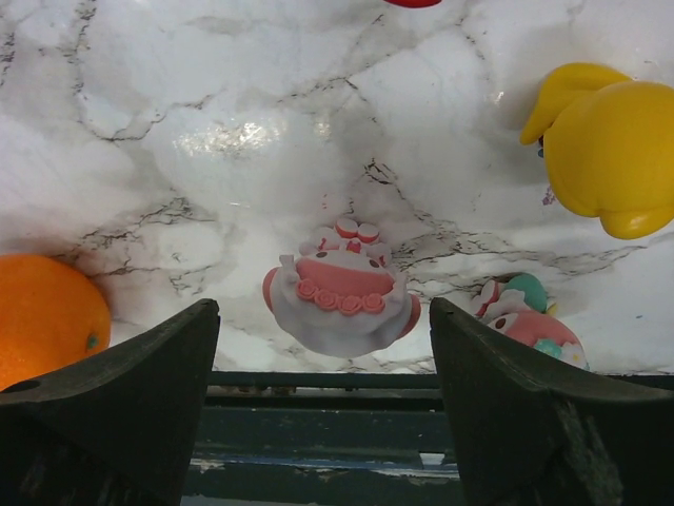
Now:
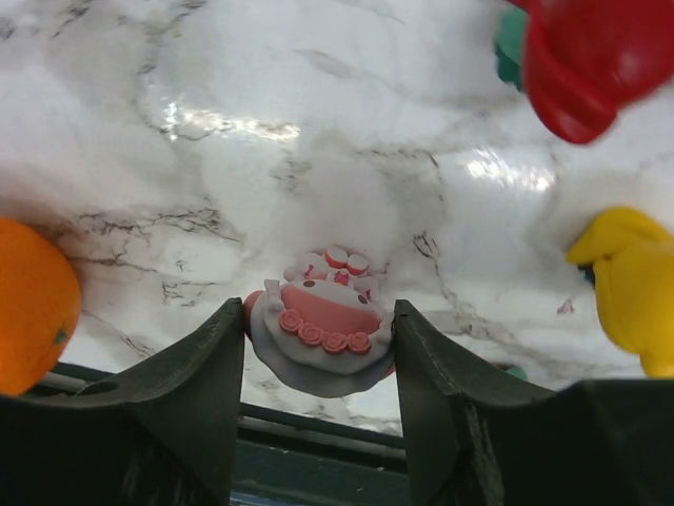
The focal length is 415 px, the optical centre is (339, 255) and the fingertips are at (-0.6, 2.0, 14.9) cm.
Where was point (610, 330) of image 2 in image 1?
[563, 200]
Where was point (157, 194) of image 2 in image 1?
[132, 198]
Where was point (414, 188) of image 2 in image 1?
[344, 118]
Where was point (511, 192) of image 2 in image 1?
[440, 90]
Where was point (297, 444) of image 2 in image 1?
[346, 402]
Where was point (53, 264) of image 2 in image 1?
[71, 283]
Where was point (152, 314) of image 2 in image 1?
[172, 308]
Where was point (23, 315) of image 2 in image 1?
[50, 328]
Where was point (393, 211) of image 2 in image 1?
[334, 148]
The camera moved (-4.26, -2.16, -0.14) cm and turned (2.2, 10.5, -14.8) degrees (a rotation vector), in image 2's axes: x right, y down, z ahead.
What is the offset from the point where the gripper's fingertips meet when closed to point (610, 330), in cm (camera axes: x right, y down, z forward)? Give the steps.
Same point in image 1: (563, 200)
Lens distortion: small
With the camera's turn undone = (563, 200) rotated by (-2.2, -10.5, 14.8) degrees = (477, 265)
Disparity in x = 477 − 610 = -133 px
Pixels from centre = 477 − 339 = 138 px
Depth = (focal length × move right − pixels from centre × move ahead) / disparity = (415 × (-4.26) − 138 × (-0.14)) / (-133) = (-1767.9 − (-19.32)) / (-133) = -1748.58 / (-133) = 13.1 cm
Right of the camera = (x − centre x) × depth / focal length = (610 − 339) × 13.1 / 415 = 8.6 cm
Down from the camera = (y − centre y) × depth / focal length = (330 − 255) × 13.1 / 415 = 2.4 cm
From the fingertips = (right, down, depth) − fingertips = (8.6, 2.4, 13.1) − (-0.6, 2.0, 14.9) = (9.2, 0.4, -1.8) cm
Would the fingertips close on that exact spot? no
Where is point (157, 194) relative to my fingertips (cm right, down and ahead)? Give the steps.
Same point in image 1: (132, 198)
Lens distortion: small
With the camera's turn undone = (132, 198) rotated by (-2.2, -10.5, 14.8) degrees = (52, 142)
Disparity in x = 52 − 157 = -105 px
Pixels from centre = 52 − 339 = -287 px
Depth = (focal length × move right − pixels from centre × move ahead) / disparity = (415 × (-4.26) − (-287) × (-0.14)) / (-105) = (-1767.9 − 40.18) / (-105) = -1808.08 / (-105) = 17.2 cm
Right of the camera = (x − centre x) × depth / focal length = (157 − 339) × 17.2 / 415 = -7.5 cm
Down from the camera = (y − centre y) × depth / focal length = (194 − 255) × 17.2 / 415 = -2.5 cm
From the fingertips = (right, down, depth) − fingertips = (-7.5, -2.5, 17.2) − (-0.6, 2.0, 14.9) = (-6.9, -4.5, 2.3) cm
Would the fingertips close on that exact spot? no
